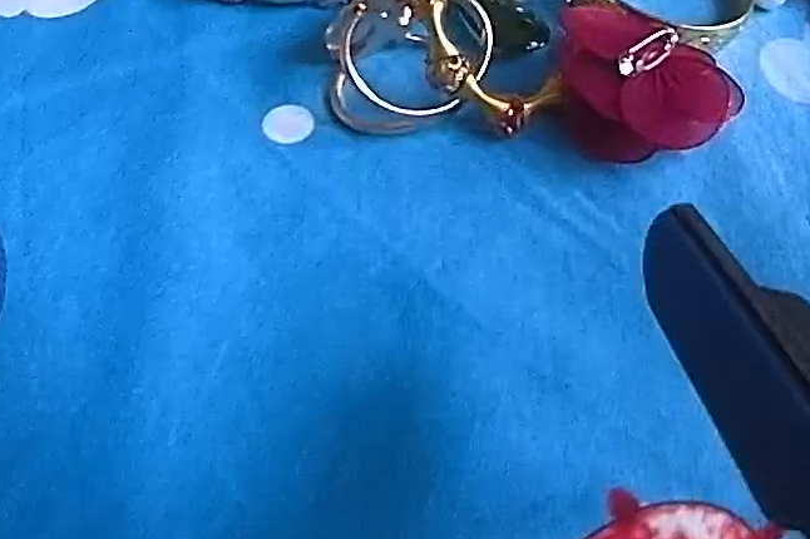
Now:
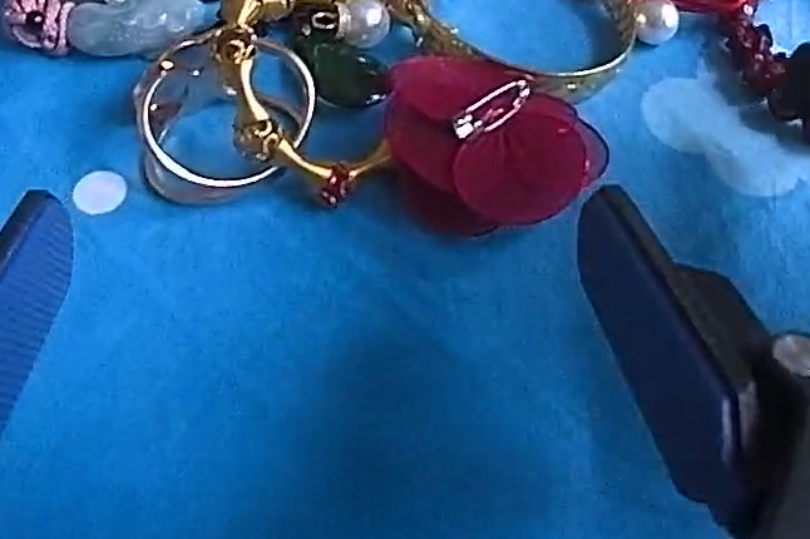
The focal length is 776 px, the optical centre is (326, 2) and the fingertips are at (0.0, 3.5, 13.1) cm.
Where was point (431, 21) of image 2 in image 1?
out of view
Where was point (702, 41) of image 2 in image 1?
[808, 8]
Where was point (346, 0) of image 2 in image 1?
out of view
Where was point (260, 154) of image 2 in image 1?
[449, 86]
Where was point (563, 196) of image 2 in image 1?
[710, 127]
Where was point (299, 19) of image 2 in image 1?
out of view
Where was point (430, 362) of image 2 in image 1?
[599, 271]
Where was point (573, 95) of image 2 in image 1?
[707, 47]
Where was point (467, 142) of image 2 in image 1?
[630, 79]
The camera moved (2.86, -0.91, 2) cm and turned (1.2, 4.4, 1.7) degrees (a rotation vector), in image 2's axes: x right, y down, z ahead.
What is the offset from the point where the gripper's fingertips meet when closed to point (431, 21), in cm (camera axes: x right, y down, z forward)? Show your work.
In image 1: out of view, so can't triangulate
Depth by eye ≈ 19.1 cm
Right of the camera = (x - centre x) × depth / focal length = (431 - 326) × 19.1 / 776 = 2.6 cm
Down from the camera = (y - centre y) × depth / focal length = (21 - 2) × 19.1 / 776 = 0.5 cm
Offset = (right, down, depth) - fingertips = (2.6, 0.5, 19.1) - (0.0, 3.5, 13.1) = (2.6, -3.0, 6.0) cm
Between the fingers? no
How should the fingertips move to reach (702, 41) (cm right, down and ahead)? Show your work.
In image 1: (808, 8)
Lens distortion: too large to triangulate
Depth by eye ≈ 20.0 cm
Right of the camera ≈ 10.6 cm
Down from the camera ≈ 1.1 cm
Offset = (right, down, depth) - fingertips = (10.6, 1.1, 20.0) - (0.0, 3.5, 13.1) = (10.6, -2.4, 6.9) cm
Between the fingers? no
